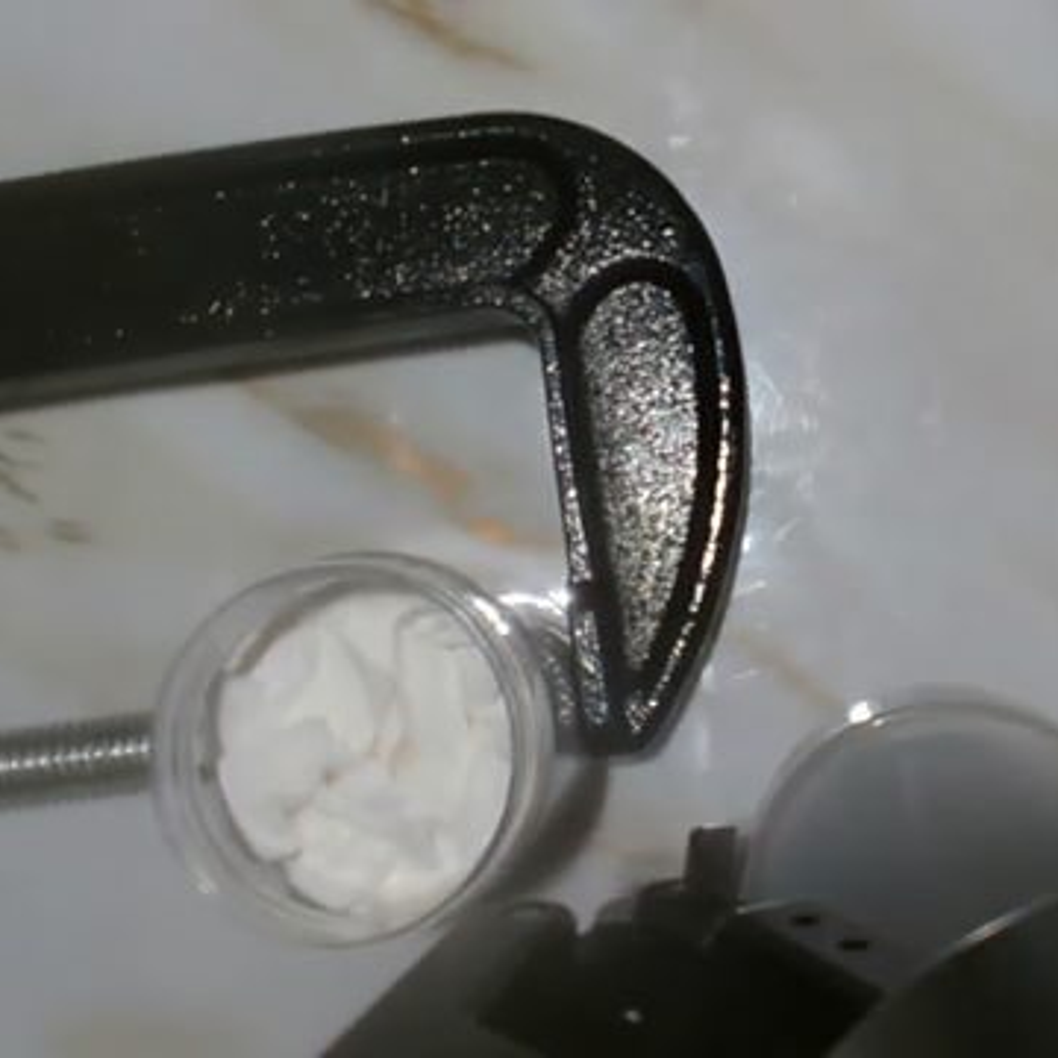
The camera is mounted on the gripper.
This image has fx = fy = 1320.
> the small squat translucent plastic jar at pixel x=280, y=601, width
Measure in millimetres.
66 mm
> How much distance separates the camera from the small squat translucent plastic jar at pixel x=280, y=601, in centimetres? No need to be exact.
24 cm
